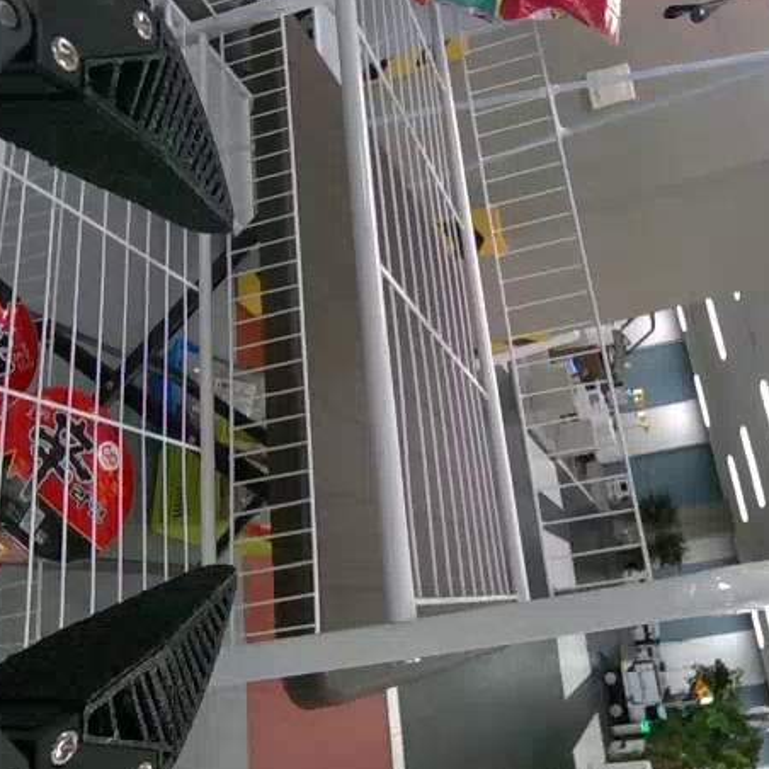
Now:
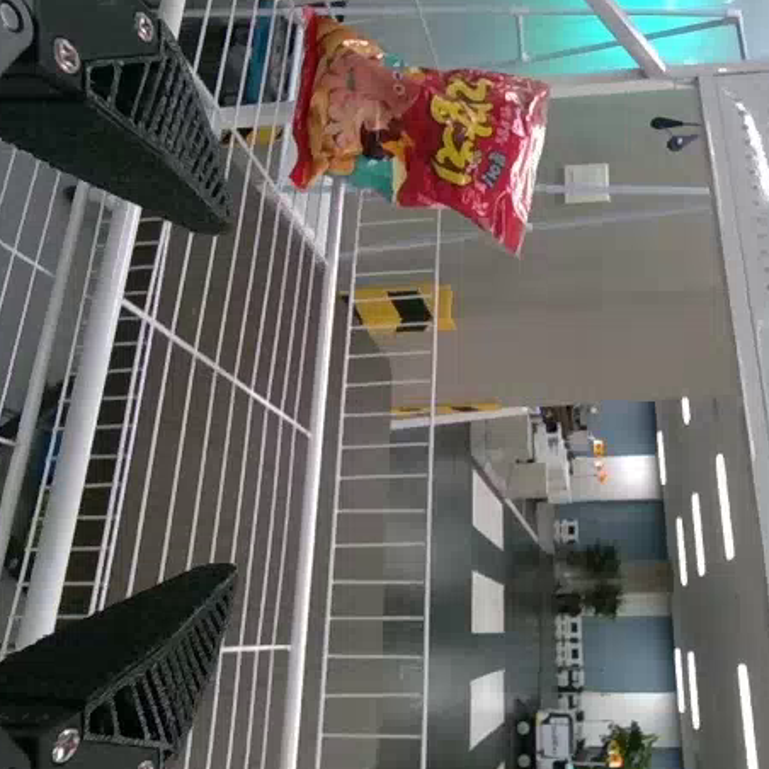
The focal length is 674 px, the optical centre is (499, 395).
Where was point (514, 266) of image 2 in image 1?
[552, 176]
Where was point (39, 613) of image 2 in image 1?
[366, 224]
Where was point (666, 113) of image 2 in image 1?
[675, 4]
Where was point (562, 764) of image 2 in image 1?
[653, 708]
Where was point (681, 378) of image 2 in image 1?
[728, 271]
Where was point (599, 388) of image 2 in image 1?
[649, 296]
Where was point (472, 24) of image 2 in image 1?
out of view
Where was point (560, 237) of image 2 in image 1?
[591, 139]
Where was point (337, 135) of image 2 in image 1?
out of view
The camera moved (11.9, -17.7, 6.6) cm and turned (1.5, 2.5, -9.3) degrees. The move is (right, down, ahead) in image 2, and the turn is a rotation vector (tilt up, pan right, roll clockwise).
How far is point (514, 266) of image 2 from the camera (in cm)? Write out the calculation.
In image 1: (552, 176)
Lens distortion: small
With the camera's turn undone = (552, 176) rotated by (-1.5, -2.5, 9.3) degrees = (555, 205)
Shift in y = 205 - 266 = -61 px
Pixels from centre = 205 - 395 = -190 px
Depth = (focal length * move down - pixels from centre * move ahead) / shift = (674 * (-17.7) - (-190) * 6.6) / (-61) = (-11929.8 - (-1254)) / (-61) = -10675.8 / (-61) = 175.0 cm
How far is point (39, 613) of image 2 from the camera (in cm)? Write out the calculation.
In image 1: (366, 224)
Lens distortion: small
With the camera's turn undone = (366, 224) rotated by (-1.5, -2.5, 9.3) degrees = (364, 220)
Shift in y = 220 - 613 = -393 px
Pixels from centre = 220 - 395 = -175 px
Depth = (focal length * move down - pixels from centre * move ahead) / shift = (674 * (-17.7) - (-175) * 6.6) / (-393) = (-11929.8 - (-1155)) / (-393) = -10774.8 / (-393) = 27.4 cm
